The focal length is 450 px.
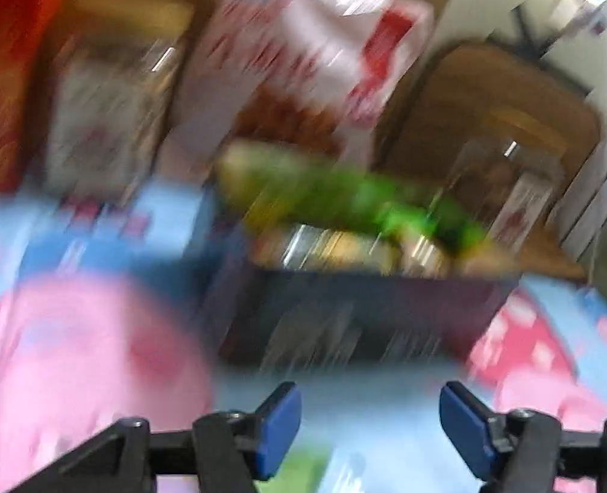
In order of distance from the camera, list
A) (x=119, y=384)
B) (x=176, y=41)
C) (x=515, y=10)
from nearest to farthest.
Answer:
1. (x=119, y=384)
2. (x=176, y=41)
3. (x=515, y=10)

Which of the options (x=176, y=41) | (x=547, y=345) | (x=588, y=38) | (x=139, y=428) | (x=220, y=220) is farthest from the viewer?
(x=588, y=38)

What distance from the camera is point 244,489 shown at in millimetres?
68

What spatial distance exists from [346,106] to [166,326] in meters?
0.26

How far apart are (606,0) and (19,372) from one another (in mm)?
659

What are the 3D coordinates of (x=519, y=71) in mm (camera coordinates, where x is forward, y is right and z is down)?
(493, 264, -230)

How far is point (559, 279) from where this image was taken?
552 millimetres

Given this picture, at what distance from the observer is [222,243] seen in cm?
24.2

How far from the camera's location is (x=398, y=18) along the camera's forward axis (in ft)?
1.35

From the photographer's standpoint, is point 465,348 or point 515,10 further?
point 515,10

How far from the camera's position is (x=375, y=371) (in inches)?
11.14

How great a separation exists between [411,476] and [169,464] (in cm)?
17.6

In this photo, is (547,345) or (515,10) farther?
(515,10)

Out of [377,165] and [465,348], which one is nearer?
[465,348]

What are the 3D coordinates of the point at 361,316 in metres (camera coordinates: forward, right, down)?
(0.245, 0.032, 0.038)

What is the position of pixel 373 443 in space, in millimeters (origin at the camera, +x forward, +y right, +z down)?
(232, 37, 110)

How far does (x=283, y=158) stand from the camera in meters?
0.32

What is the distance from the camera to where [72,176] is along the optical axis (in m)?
0.31

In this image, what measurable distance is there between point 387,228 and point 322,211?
0.05m

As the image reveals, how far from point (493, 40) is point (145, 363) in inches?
20.11

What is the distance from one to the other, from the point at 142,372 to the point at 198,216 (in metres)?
0.12

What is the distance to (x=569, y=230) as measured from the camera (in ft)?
2.23

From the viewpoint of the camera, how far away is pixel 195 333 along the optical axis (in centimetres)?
25.7
